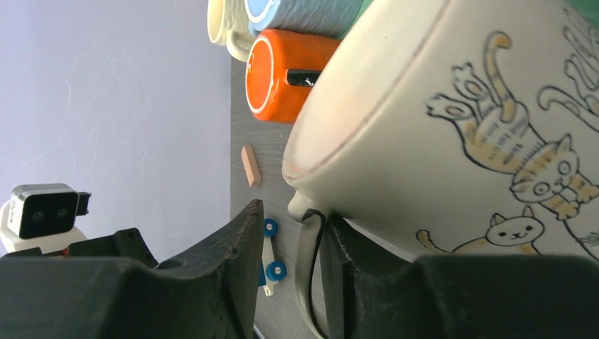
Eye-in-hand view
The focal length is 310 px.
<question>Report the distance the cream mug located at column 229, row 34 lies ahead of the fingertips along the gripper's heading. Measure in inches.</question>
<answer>12.7 inches</answer>
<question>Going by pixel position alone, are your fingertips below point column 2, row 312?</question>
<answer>no</answer>
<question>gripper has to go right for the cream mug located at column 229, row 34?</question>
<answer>no</answer>
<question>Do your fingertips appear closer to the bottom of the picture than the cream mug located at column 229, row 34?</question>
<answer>yes</answer>
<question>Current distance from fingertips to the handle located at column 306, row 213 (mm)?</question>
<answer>23 millimetres</answer>
